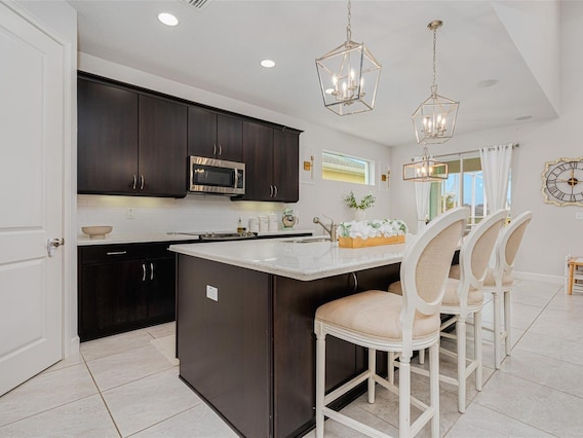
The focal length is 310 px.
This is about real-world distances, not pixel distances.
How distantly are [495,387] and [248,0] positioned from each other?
322 centimetres

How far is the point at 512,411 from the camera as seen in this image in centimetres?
173

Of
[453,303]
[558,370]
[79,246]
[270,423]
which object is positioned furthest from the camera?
[79,246]

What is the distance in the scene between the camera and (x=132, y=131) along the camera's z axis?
3.14m

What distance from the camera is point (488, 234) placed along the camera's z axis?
187cm

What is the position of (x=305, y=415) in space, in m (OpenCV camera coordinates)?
(0.07, 0.99, 1.55)

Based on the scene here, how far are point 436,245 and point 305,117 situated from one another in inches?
170

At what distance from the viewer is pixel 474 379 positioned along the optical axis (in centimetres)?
208

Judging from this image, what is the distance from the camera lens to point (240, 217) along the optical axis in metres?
4.50

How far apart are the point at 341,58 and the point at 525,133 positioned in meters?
4.17

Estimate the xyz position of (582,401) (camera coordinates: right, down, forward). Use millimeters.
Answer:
(1743, 1091, 1828)

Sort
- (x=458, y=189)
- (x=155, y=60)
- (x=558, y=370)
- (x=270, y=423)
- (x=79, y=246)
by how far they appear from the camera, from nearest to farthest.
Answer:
1. (x=270, y=423)
2. (x=558, y=370)
3. (x=79, y=246)
4. (x=155, y=60)
5. (x=458, y=189)

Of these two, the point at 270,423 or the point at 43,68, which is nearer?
the point at 270,423

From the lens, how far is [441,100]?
4302 millimetres

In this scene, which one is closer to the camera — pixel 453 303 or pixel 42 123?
pixel 453 303

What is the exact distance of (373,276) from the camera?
6.66ft

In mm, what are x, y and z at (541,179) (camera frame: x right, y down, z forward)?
(4181, -660, 5111)

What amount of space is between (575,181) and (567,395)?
14.2 ft

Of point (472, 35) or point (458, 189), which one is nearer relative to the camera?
point (472, 35)

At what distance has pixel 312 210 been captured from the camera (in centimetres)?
551

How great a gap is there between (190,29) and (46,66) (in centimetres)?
114

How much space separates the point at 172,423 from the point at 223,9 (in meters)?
2.85

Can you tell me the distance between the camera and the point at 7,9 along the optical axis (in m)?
1.97
